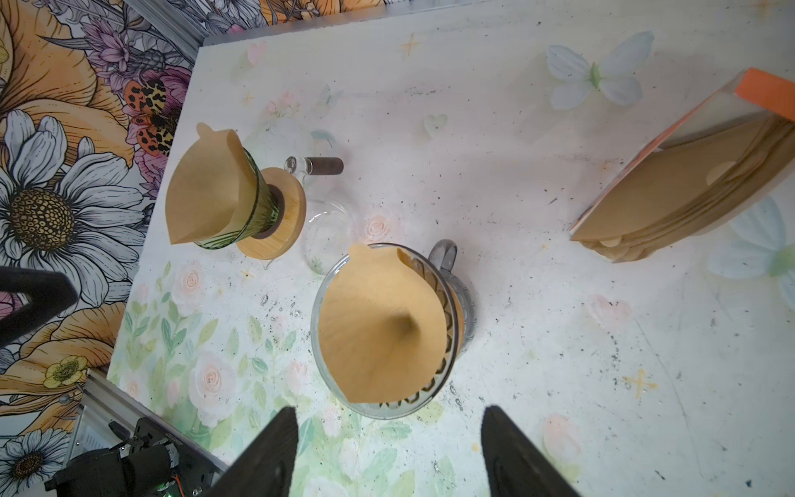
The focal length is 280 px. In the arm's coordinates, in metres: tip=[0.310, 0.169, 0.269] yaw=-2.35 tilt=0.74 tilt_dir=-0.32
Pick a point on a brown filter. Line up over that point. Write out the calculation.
Brown filter: pixel (378, 326)
Spot straight below the gripper: (440, 374)
Offset right in the image ≈ -0.061 m
Offset up in the image ≈ 0.027 m
Image right, in the arm's axes = (cos(yaw), sin(yaw)) = (cos(-2.35), sin(-2.35)) = (-0.703, -0.711)
Image up, in the arm's axes = (-sin(yaw), cos(yaw)) = (0.711, -0.703)
Move = offset right * image right + offset up * image up = -0.061 * (-0.703, -0.711) + 0.027 * (0.711, -0.703) = (0.062, 0.024) m
New position = tip + move = (0.310, 0.169) + (0.062, 0.024) = (0.372, 0.193) m
Distance to move = sqrt(0.062^2 + 0.024^2) = 0.066 m
Already lined up (within 0.02 m)? 0.066 >= 0.02, so no
